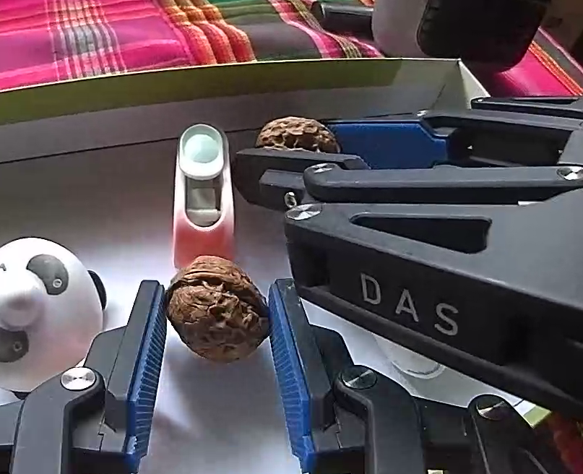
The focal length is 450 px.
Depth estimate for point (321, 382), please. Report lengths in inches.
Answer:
3.3in
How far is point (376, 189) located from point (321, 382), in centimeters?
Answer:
4.1cm
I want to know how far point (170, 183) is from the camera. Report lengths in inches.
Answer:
6.1in
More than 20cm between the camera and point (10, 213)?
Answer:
no
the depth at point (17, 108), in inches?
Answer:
4.8in
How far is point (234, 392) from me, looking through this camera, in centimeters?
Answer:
12.5cm
